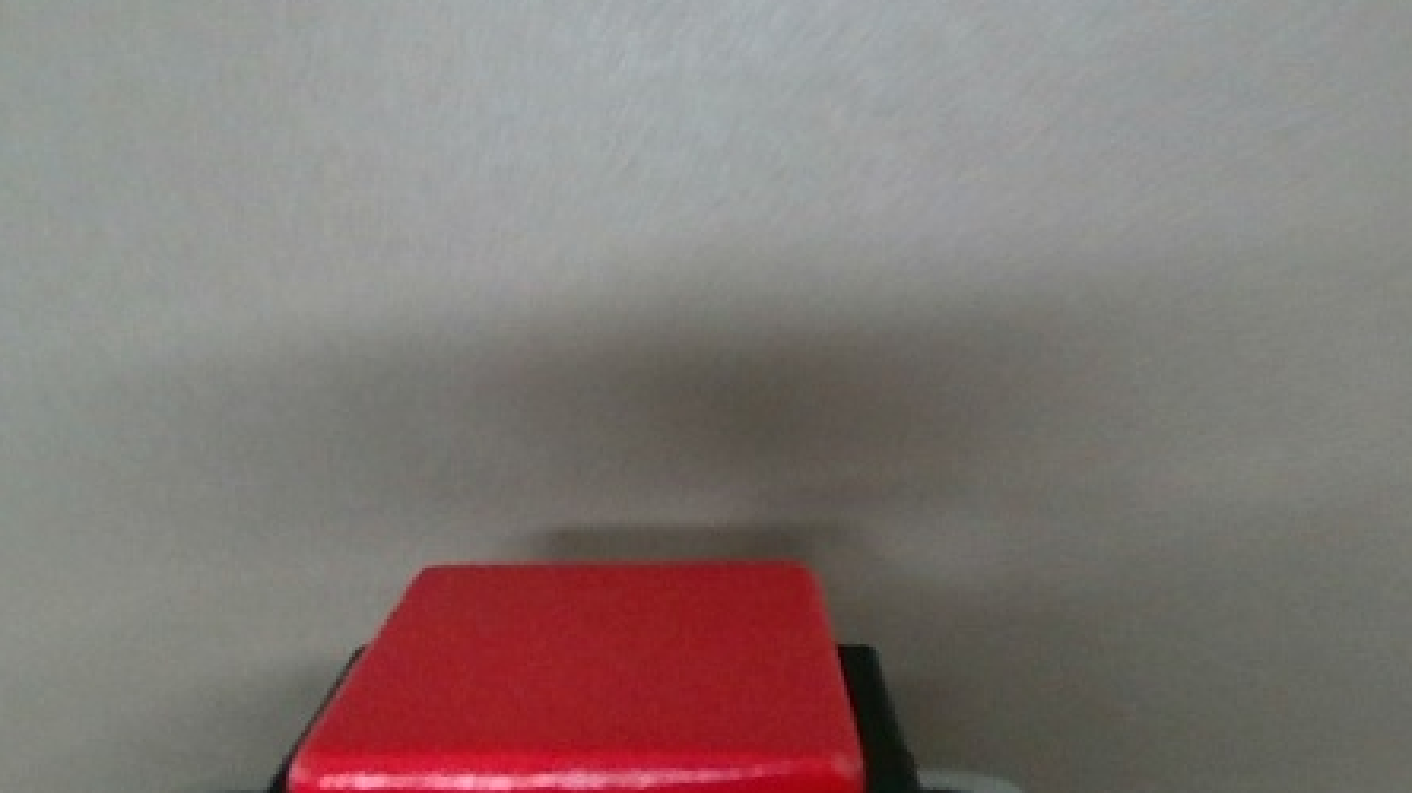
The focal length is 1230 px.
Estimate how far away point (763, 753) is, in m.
0.11
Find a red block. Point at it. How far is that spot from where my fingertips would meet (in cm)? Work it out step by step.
Where the fingertips would meet: pixel (611, 710), depth ≈ 16.4 cm
Red block: pixel (575, 778), depth ≈ 11.1 cm
Forward = object depth − fingertip depth = 11.1 − 16.4 = -5.3 cm
Right of the fingertips ≈ 0.0 cm
Down from the fingertips ≈ -1.4 cm
Total distance = √(forward² + right² + down²) = √((-5.3)² + 0.0² + (-1.4)²) = 5.5 cm
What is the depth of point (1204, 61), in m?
0.18
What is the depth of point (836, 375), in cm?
18.8
